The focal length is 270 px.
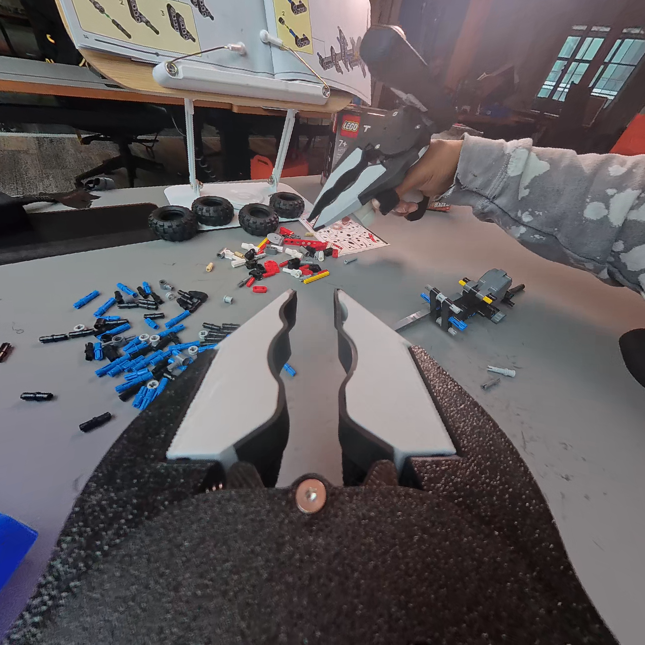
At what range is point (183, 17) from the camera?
0.905 feet

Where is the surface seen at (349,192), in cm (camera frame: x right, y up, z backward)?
(3.1, 14.7, -30.6)

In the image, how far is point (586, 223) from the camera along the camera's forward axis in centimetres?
28.5

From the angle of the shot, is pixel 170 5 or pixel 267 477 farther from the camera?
pixel 170 5

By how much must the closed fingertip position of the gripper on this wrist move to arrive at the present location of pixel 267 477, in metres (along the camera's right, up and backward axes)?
(-0.034, -0.111, -0.016)

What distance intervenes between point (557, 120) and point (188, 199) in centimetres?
474.5

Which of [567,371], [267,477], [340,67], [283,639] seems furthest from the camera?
[340,67]

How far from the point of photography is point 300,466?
178 mm

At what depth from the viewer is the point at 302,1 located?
1.068 feet

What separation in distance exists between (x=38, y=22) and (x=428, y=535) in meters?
2.77

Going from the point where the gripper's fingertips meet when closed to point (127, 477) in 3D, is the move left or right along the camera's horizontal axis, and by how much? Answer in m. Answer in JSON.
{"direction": "left", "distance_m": 0.042}

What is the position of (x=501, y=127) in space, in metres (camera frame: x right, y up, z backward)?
(2.055, 2.241, -3.115)

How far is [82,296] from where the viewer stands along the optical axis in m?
0.26

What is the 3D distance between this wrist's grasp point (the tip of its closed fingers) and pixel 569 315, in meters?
0.39

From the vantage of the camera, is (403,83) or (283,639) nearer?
(283,639)

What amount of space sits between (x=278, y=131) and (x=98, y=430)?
2071mm

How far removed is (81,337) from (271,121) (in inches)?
76.06

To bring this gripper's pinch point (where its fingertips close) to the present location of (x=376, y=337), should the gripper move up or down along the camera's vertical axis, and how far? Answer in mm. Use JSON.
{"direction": "down", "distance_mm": 20}

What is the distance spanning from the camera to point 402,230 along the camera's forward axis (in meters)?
0.48

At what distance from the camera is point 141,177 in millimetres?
2068

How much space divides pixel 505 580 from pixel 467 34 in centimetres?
441.8

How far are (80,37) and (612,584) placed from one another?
1.835 ft

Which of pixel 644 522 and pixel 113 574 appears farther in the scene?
pixel 644 522

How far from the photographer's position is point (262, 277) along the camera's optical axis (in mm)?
317

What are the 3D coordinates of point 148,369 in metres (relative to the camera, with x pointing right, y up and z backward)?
(-0.136, -0.036, -0.212)

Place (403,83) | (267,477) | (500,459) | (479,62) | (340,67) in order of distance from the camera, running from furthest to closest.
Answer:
(479,62) > (340,67) > (403,83) > (267,477) > (500,459)

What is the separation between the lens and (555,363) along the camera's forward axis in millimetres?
287
